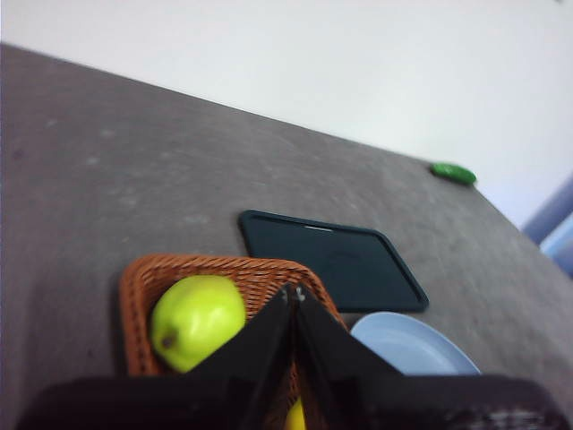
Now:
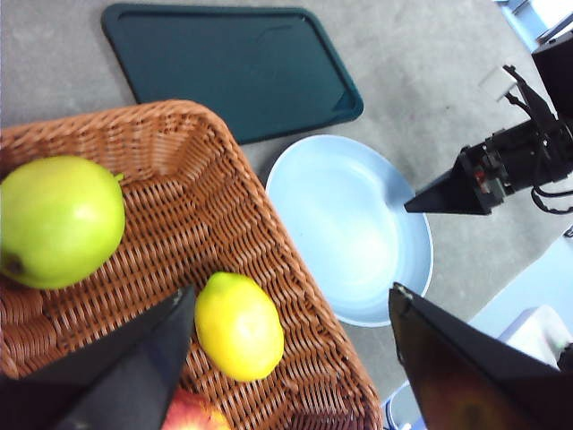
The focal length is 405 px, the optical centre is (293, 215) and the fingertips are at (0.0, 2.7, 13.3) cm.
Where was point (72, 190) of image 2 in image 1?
[217, 294]
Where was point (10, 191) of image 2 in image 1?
[179, 288]
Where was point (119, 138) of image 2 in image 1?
[245, 278]
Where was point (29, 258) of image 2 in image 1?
[183, 334]
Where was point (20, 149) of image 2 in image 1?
[184, 270]
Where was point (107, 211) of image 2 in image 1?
[235, 313]
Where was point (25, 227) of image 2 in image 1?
[185, 311]
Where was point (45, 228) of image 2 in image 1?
[198, 314]
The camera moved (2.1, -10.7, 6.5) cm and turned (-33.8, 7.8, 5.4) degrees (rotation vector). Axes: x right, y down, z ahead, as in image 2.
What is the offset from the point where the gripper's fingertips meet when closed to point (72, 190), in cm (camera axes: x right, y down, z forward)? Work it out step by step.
Match in image 1: (217, 294)
Lens distortion: small
With the camera's turn undone = (217, 294) rotated by (33.8, -7.8, -5.4) degrees = (146, 54)
Disparity in y = 54 − 190 = -136 px
Pixels from centre = 54 − 215 = -161 px
Depth = (focal length × move down − pixels from centre × move ahead) / disparity = (405 × (-10.7) − (-161) × 6.5) / (-136) = (-4333.5 − (-1046.5)) / (-136) = -3287 / (-136) = 24.2 cm
Right of the camera ≈ -13.1 cm
Down from the camera ≈ -1.5 cm
From the fingertips = (right, down, depth) − fingertips = (-13.1, -1.5, 24.2) − (0.0, 2.7, 13.3) = (-13.1, -4.2, 10.9) cm
Would the fingertips close on that exact spot? no
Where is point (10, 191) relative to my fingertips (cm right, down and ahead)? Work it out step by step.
Match in image 1: (179, 288)
Lens distortion: small
With the camera's turn undone = (179, 288) rotated by (33.8, -7.8, -5.4) degrees = (101, 51)
Disparity in y = 51 − 191 = -140 px
Pixels from centre = 51 − 215 = -164 px
Depth = (focal length × move down − pixels from centre × move ahead) / disparity = (405 × (-10.7) − (-164) × 6.5) / (-140) = (-4333.5 − (-1066)) / (-140) = -3267.5 / (-140) = 23.3 cm
Right of the camera = (x − centre x) × depth / focal length = (10 − 293) × 23.3 / 405 = -16.3 cm
Down from the camera = (y − centre y) × depth / focal length = (191 − 215) × 23.3 / 405 = -1.4 cm
From the fingertips = (right, down, depth) − fingertips = (-16.3, -1.4, 23.3) − (0.0, 2.7, 13.3) = (-16.3, -4.1, 10.0) cm
Would the fingertips close on that exact spot? no
